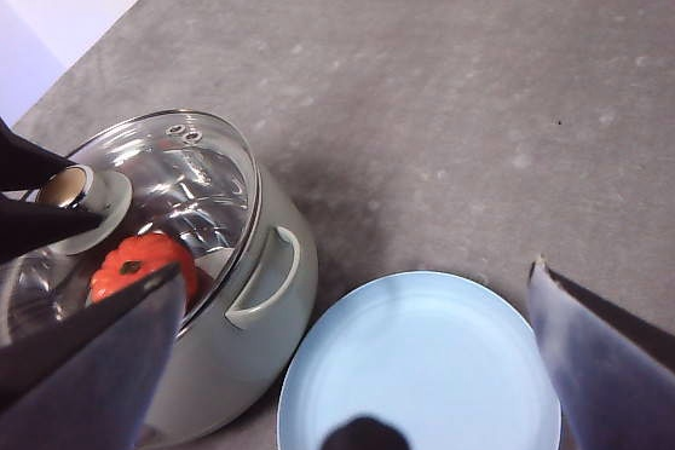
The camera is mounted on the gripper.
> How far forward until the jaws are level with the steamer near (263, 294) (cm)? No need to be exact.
21 cm
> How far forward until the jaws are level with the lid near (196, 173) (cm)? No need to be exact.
36 cm
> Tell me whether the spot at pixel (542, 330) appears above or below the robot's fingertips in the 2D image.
Below
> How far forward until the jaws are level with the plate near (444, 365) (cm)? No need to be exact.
22 cm
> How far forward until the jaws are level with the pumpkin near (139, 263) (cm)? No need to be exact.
27 cm
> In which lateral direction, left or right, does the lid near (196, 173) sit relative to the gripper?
Left
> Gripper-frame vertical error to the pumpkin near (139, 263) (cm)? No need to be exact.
Down 15 cm
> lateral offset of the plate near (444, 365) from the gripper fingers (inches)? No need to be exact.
Right 3 in
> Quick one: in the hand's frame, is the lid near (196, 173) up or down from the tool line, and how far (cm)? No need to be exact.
Down 11 cm
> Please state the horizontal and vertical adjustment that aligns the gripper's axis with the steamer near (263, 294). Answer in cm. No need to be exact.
Left 6 cm and down 14 cm
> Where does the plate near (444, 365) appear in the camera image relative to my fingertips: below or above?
Below
